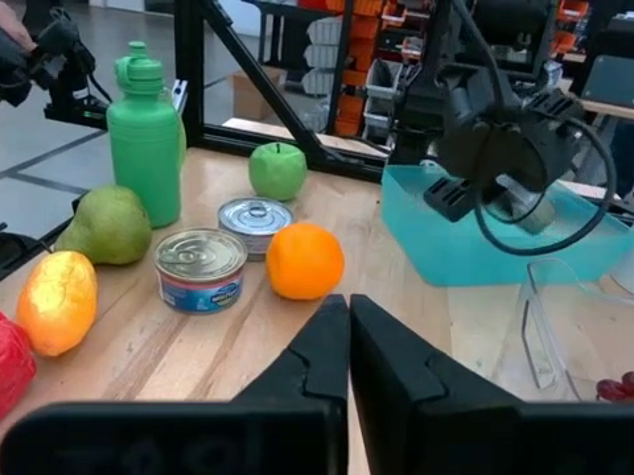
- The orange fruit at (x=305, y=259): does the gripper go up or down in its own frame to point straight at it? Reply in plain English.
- In the gripper frame, the vertical direction toward the orange fruit at (x=305, y=259) is down.
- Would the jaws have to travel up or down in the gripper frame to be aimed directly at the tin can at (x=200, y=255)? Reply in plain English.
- For pointing at the tin can at (x=200, y=255), the required vertical shift in the gripper's own frame is down.
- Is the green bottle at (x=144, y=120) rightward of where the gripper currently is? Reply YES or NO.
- NO
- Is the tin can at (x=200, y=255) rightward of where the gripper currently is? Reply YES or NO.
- NO
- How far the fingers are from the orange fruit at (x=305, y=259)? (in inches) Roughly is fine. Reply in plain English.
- From the end effector fingertips to the orange fruit at (x=305, y=259) it is 11 inches.
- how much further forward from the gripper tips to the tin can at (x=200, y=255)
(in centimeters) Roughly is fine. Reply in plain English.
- The tin can at (x=200, y=255) lies ahead of the gripper tips, along the gripper axis, by 27 centimeters.
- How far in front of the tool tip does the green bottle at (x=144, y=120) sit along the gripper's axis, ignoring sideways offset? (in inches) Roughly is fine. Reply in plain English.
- Projected onto the approach axis, the distance from the fingertips to the green bottle at (x=144, y=120) comes to 14 inches.
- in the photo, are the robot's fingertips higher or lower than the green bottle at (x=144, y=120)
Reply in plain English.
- In the photo, the robot's fingertips appear lower than the green bottle at (x=144, y=120).
